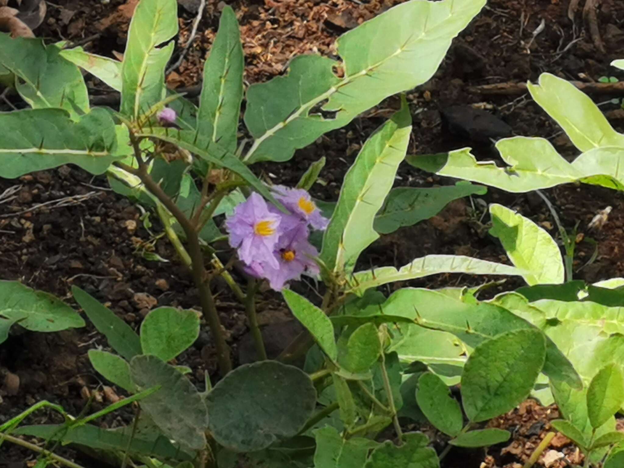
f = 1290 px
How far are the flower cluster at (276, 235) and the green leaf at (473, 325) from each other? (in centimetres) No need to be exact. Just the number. 10
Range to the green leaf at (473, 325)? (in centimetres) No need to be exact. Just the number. 51
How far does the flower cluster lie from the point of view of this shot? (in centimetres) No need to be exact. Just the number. 55
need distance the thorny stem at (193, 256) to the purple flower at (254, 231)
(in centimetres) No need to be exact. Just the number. 3
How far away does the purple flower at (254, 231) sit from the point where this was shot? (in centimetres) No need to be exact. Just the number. 55
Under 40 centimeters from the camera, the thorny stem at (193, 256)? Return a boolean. False
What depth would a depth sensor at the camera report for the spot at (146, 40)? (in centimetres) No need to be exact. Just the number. 52
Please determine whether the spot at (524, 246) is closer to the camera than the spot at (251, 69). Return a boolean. True
